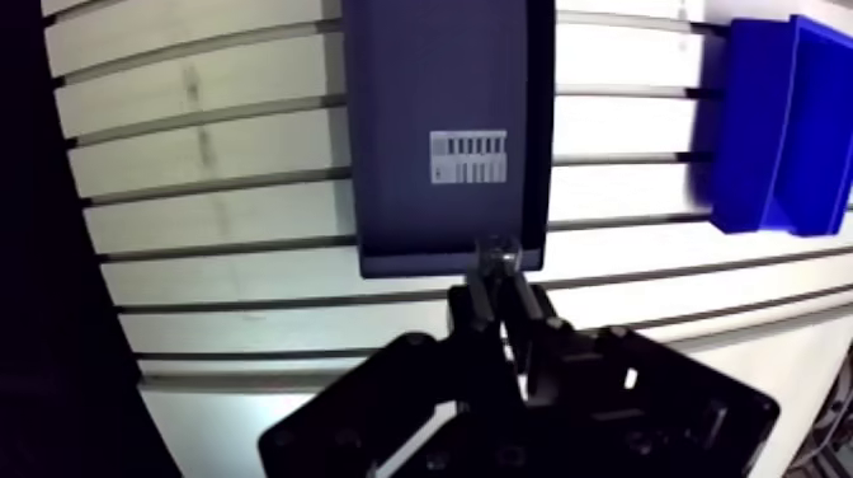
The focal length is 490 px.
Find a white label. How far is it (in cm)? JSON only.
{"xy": [466, 151], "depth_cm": 31.5}
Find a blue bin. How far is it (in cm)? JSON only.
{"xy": [792, 167], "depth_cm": 31.6}
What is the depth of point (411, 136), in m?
0.310
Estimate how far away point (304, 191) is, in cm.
33.1
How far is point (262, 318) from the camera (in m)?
0.373
